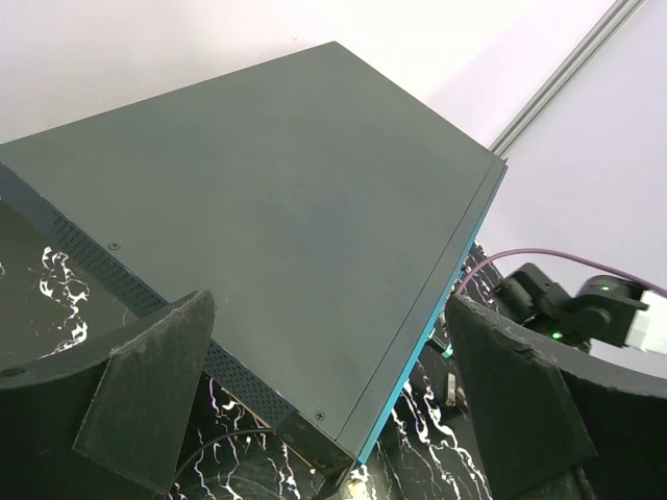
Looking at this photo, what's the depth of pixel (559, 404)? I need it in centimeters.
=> 7.6
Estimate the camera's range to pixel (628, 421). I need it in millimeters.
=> 58
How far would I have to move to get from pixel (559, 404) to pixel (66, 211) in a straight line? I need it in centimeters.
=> 26.4
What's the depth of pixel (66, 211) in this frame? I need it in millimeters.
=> 238
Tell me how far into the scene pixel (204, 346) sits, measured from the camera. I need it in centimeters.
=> 14.0
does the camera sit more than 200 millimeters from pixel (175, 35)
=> Yes.
